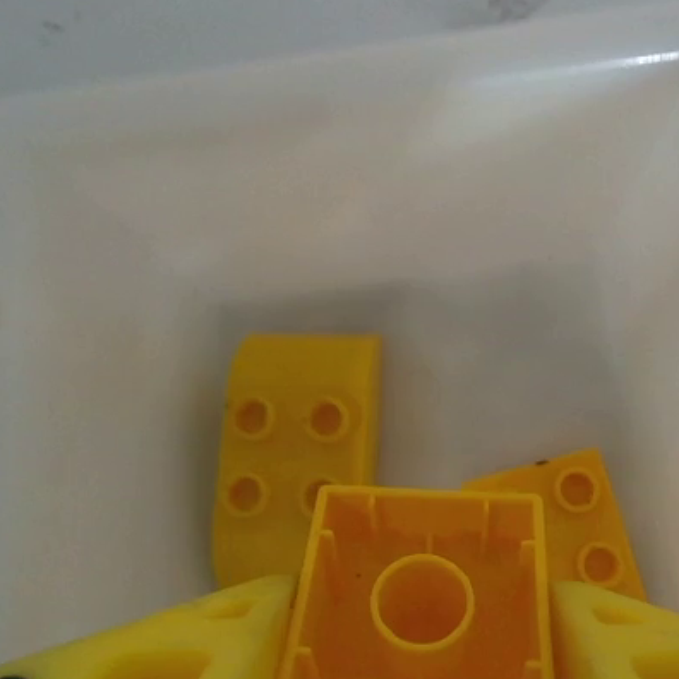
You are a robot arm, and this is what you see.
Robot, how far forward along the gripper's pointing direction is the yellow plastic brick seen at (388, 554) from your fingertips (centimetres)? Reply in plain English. Measured along the approach axis, the fingertips are short of the yellow plastic brick seen at (388, 554) by 0.6 cm.
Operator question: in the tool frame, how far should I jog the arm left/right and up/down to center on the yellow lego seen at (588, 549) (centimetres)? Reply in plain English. The alignment correction needed for the yellow lego seen at (588, 549) in gripper coordinates is 3.4 cm right and 2.3 cm down.
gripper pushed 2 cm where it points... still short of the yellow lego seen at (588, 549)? Yes
